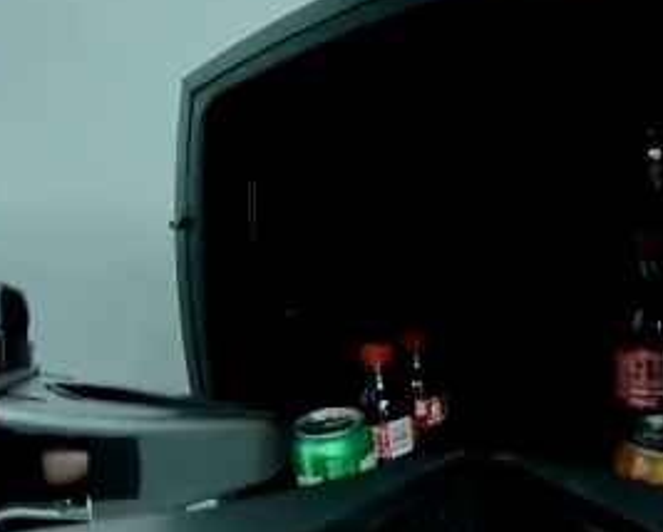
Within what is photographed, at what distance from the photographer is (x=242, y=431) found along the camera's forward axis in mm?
144

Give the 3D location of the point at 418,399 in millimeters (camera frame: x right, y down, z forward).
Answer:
(77, 128, 344)

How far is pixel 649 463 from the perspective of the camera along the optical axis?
0.448 ft

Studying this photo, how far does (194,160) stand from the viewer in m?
0.26

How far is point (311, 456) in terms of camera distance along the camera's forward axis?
0.845 ft

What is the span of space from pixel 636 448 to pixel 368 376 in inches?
8.66

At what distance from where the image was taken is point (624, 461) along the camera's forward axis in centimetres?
15.4

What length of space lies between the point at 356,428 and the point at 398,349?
0.12 meters

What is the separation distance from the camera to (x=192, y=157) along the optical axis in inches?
10.50

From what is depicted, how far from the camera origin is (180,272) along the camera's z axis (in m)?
0.27

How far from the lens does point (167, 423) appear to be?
130 mm

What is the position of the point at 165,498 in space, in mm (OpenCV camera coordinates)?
(-64, 79, 127)

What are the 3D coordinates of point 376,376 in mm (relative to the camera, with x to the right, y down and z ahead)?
(35, 95, 319)

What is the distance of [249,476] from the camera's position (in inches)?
5.65
